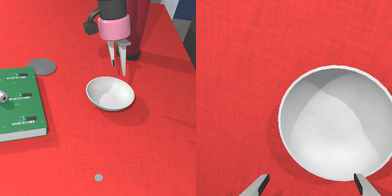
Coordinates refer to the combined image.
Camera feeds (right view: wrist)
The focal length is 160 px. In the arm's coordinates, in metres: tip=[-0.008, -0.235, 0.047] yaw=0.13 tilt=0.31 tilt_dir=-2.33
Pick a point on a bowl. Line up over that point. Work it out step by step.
Bowl: at (339, 123)
Spot straight below the gripper: (334, 125)
Offset right in the image ≈ 0.007 m
Offset up in the image ≈ 0.004 m
Image right, in the arm's axes = (cos(yaw), sin(yaw)) = (cos(0.13), sin(0.13)) = (0.992, 0.130)
Image up, in the arm's axes = (-sin(yaw), cos(yaw)) = (-0.130, 0.992)
Move = offset right × image right + offset up × image up = 0.007 × (0.992, 0.130) + 0.004 × (-0.130, 0.992) = (0.006, 0.005) m
New position = tip + move = (-0.008, -0.235) + (0.006, 0.005) = (-0.002, -0.230) m
Length of the move = √(0.006² + 0.005²) = 0.008 m
Lined up already (within 0.02 m)? 0.008 < 0.02, so yes
